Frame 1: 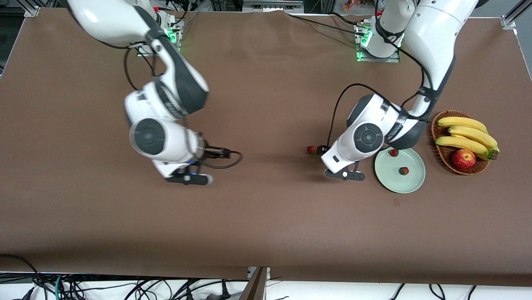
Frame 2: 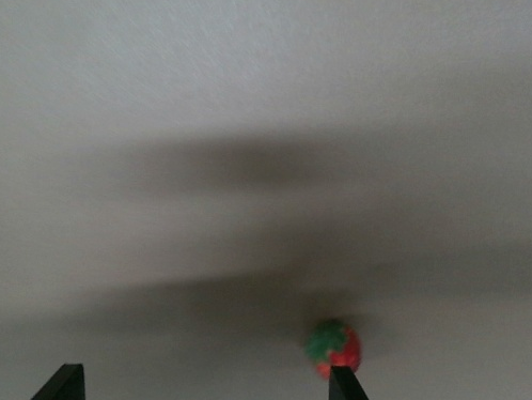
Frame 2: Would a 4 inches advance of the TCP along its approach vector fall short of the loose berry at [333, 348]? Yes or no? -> no
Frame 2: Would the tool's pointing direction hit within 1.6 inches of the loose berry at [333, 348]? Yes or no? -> no
